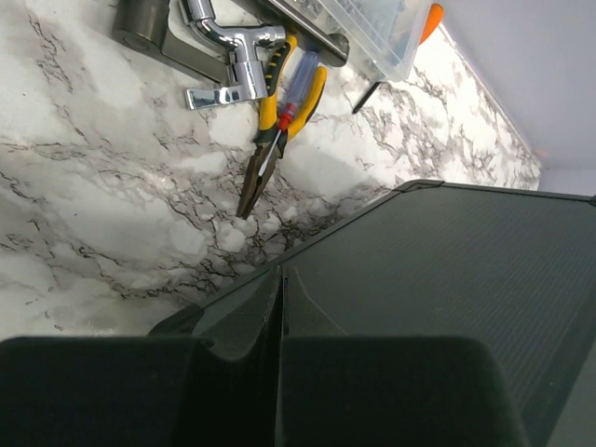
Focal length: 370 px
Please tell me the depth of the spot at pixel (x=272, y=158) as seen from the camera. [cm] Leave out the unit.
Answer:
32.5
which one closer to camera, the spot at pixel (x=239, y=276) or the spot at pixel (x=58, y=88)?
Answer:
spot at pixel (x=58, y=88)
I wonder if the spot at pixel (x=122, y=27) is further away from the camera than the spot at pixel (x=174, y=92).
Answer:
no
From where this photo was taken, how far away is the spot at pixel (x=49, y=155) in cm? Leave out the unit.
Answer:
22.6
At what distance from the camera does the spot at pixel (x=35, y=114) appear in cm? Leave out the unit.
Answer:
21.8
